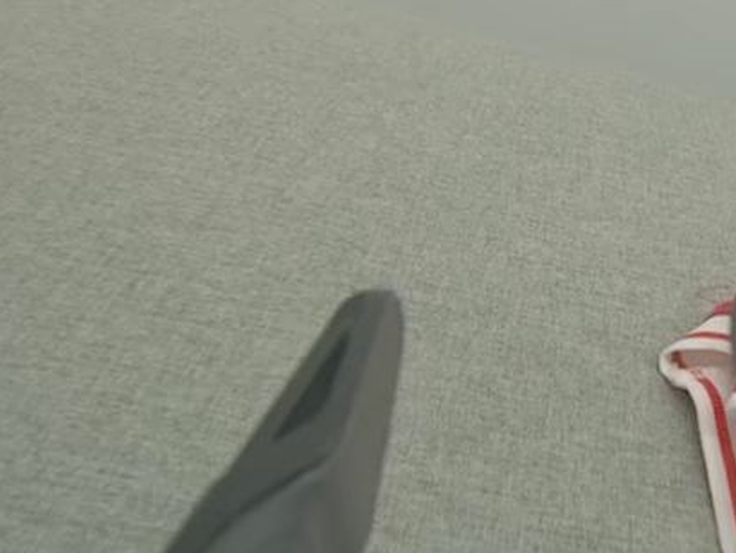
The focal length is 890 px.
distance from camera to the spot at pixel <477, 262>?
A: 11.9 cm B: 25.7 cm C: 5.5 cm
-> B
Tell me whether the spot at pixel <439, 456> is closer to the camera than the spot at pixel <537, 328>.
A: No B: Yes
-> B
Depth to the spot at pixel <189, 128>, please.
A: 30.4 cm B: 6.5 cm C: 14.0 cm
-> A
